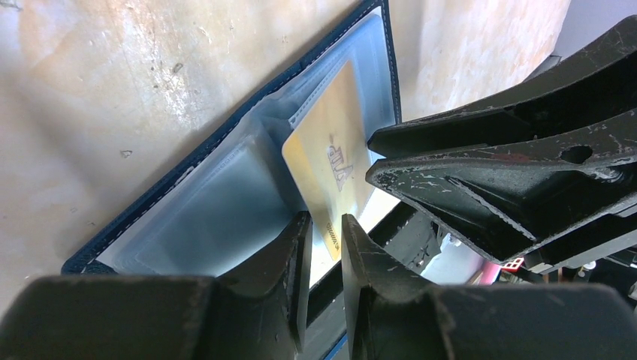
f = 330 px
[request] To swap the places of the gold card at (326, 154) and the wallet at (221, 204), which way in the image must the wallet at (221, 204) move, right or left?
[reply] Right
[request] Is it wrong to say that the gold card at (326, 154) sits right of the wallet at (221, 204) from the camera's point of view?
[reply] No
